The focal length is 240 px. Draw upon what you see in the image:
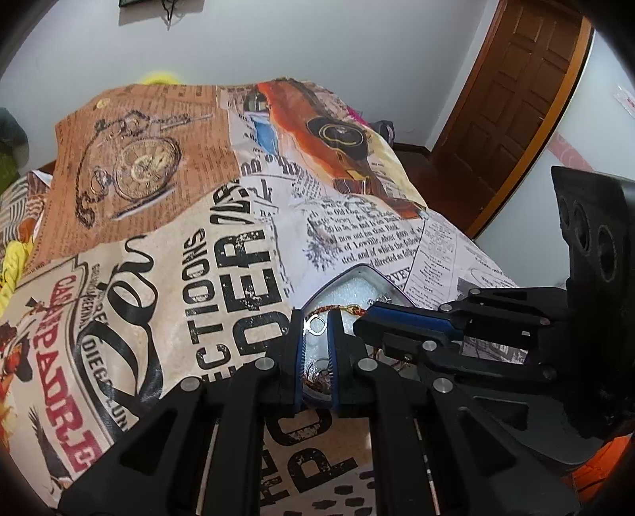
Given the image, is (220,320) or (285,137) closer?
(220,320)

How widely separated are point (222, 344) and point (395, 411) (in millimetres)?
120

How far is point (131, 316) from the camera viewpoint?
0.148 metres

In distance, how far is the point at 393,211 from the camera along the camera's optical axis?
26.3 centimetres

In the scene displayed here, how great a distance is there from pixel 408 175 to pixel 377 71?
2.588 feet

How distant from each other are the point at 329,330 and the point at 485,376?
0.070 meters

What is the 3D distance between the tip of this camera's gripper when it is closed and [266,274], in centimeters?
6.4

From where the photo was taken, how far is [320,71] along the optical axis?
1.070 metres

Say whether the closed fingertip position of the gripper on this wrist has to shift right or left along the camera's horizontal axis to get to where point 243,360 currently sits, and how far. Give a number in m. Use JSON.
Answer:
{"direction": "left", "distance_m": 0.047}

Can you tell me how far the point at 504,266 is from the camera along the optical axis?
0.942 metres

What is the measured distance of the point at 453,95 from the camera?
1427 millimetres

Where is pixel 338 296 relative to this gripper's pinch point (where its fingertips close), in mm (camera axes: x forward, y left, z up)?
(31, -14, 8)

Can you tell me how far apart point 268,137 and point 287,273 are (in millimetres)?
352

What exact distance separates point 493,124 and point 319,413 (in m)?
1.978

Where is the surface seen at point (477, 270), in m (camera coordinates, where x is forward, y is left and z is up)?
(0.230, -0.177, -0.016)

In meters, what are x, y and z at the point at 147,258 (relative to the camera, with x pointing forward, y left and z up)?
(0.186, 0.159, -0.003)

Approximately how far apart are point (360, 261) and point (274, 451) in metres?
0.160

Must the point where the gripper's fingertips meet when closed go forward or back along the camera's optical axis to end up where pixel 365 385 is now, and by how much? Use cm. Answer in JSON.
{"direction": "back", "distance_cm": 6.0}

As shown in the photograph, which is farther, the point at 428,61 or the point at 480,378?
the point at 428,61

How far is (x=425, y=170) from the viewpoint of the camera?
1764 millimetres

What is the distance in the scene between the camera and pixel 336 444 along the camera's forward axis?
4.58 inches

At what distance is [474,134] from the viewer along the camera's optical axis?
4.617 ft

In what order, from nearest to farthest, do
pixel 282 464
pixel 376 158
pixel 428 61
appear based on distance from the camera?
pixel 282 464
pixel 376 158
pixel 428 61

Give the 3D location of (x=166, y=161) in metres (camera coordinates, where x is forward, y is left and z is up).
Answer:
(0.317, 0.245, 0.153)

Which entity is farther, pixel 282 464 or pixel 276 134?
pixel 276 134

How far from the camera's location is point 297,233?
0.672 feet

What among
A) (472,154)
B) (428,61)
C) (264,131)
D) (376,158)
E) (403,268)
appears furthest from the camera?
(472,154)
